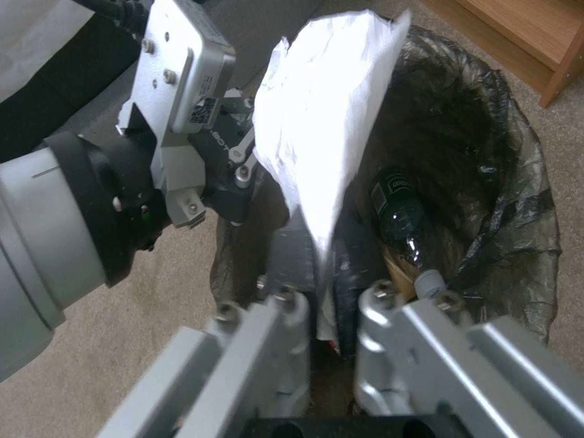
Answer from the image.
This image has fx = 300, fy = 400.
Question: In this picture, how far from the camera is pixel (58, 289)? A rough figure will do.
Answer: Along the camera's viewing axis, pixel (58, 289) is 15 cm out.

Question: Pick the nearer of pixel (66, 286) and pixel (334, 240).
Answer: Of pixel (66, 286) and pixel (334, 240), the camera is closer to pixel (334, 240).

Question: Identify whichever of pixel (321, 205) and pixel (160, 66) lies farther from the camera.
Answer: In this photo, of pixel (321, 205) and pixel (160, 66), the more distant one is pixel (160, 66).

Question: Does the camera see pixel (234, 189) from a shorter distance than pixel (323, 143)? Return a boolean.
Answer: false

Question: Distance between pixel (160, 66) and pixel (323, 143) please
A rough figure will do.
Answer: The direct distance between pixel (160, 66) and pixel (323, 143) works out to 10 cm.

Question: For the log: distance between pixel (58, 289) and pixel (334, 240)? A rough figure will do.
Answer: The distance from pixel (58, 289) to pixel (334, 240) is 14 cm.

Question: How far is pixel (234, 189) located from pixel (321, 205)? A rough figure will do.
Answer: As the crow flies, pixel (234, 189) to pixel (321, 205) is 9 cm.

